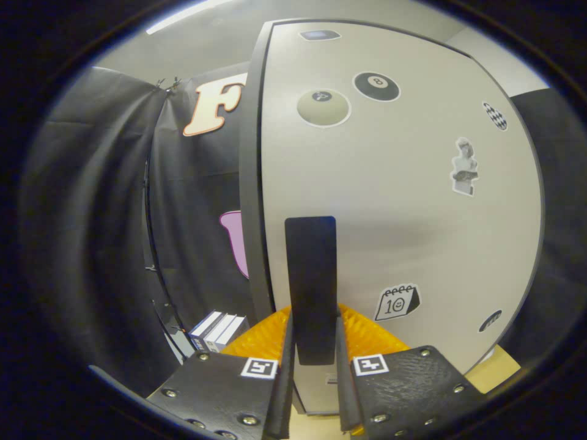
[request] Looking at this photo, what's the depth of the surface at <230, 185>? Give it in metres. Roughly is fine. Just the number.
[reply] 0.65
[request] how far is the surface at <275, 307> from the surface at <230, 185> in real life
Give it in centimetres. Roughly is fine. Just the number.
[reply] 57
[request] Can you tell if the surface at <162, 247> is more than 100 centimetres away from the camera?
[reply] no
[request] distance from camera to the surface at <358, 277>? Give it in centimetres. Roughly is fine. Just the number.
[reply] 15
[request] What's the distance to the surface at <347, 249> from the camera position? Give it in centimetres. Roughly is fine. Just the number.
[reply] 15
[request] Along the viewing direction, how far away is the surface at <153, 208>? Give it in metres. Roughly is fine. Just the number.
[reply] 0.66
